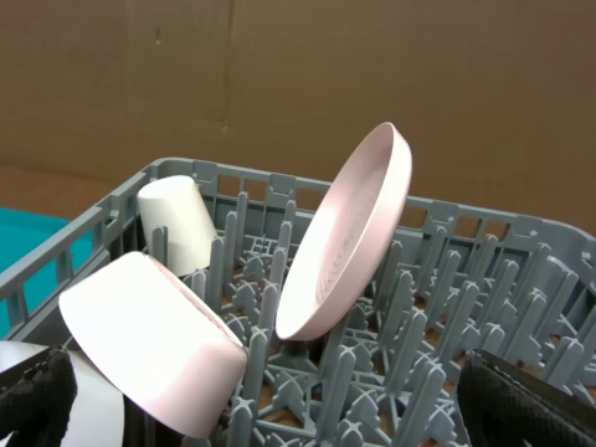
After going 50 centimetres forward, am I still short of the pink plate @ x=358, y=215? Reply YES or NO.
NO

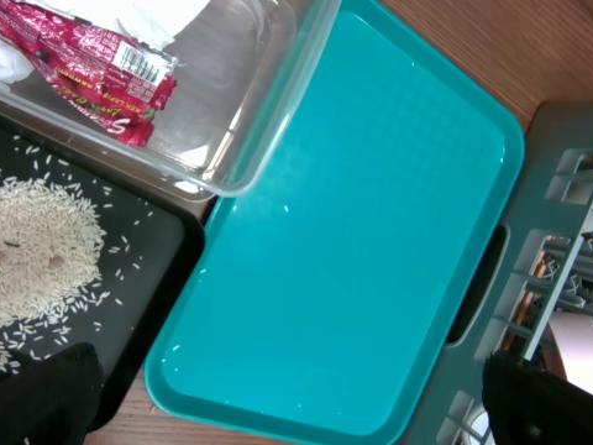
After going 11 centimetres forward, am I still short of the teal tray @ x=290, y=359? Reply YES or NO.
YES

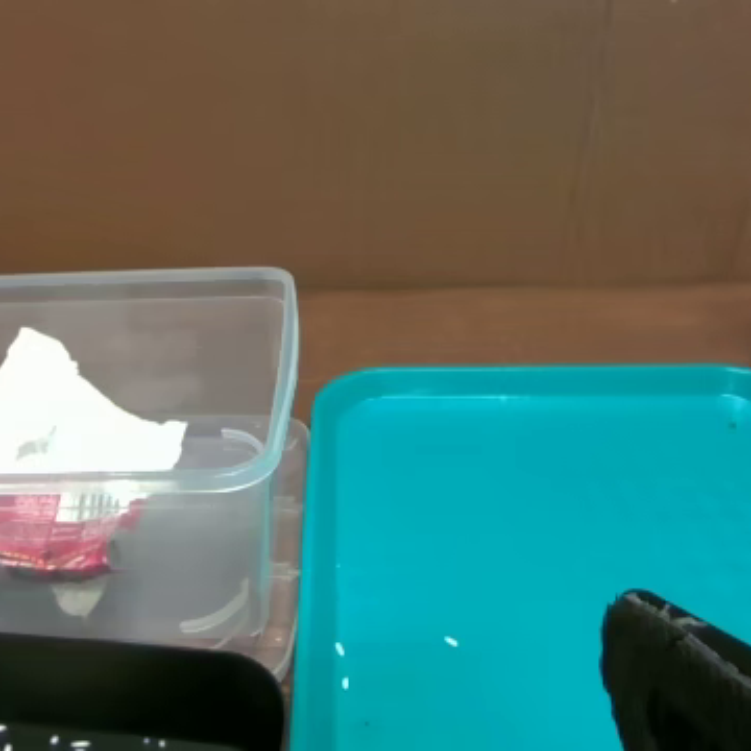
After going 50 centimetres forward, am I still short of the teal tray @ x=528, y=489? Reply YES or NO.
NO

